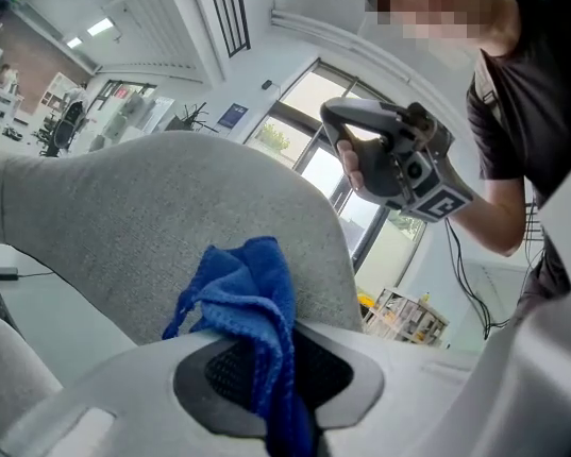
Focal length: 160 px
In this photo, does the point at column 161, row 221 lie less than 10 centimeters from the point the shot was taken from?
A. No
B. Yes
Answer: A.
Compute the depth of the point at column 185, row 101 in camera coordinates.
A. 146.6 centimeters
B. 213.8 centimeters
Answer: B.
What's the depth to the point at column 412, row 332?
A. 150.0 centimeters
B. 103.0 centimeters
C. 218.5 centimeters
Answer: B.
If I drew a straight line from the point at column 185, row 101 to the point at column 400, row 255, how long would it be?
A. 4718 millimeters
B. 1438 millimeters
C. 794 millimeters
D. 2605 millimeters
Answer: A.
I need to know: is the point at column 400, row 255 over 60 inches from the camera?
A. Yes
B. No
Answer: A.
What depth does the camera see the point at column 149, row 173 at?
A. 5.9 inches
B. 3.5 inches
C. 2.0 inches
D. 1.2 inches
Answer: A.
